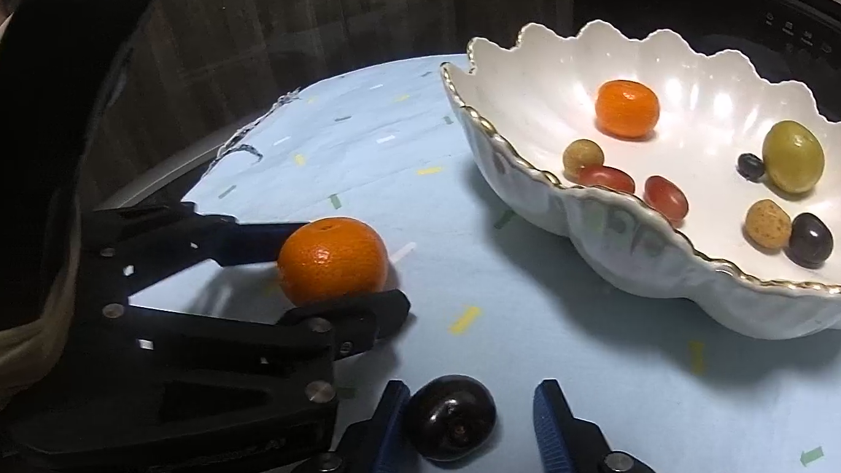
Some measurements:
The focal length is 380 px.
Give your best guess for how wide the dark cherry-like fruit at (449,418) is. (in mm) No need to be exact.
29
Let me know the depth of the white scalloped bowl at (680,265). (in mm) No need to be exact.
89
Between the white scalloped bowl at (680,265) and the dark cherry-like fruit at (449,418), what's the distance, in mm? No need to be exact.
77
